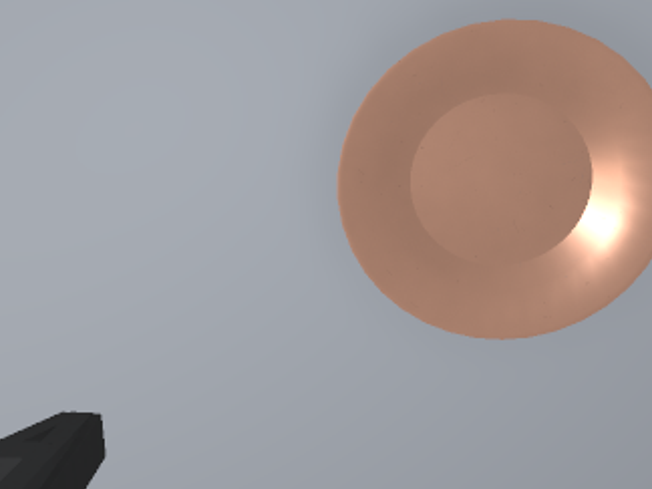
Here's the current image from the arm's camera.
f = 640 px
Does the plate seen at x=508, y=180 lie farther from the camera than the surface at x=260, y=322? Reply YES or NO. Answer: NO.
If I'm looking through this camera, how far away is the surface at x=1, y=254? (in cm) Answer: Roughly 39.2 centimetres.
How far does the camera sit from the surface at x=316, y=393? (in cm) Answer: Roughly 39.5 centimetres.
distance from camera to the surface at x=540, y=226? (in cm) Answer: Roughly 32.7 centimetres.
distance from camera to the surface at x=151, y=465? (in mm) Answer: Roughly 439 millimetres.
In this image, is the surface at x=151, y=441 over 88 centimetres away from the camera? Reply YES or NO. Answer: NO.
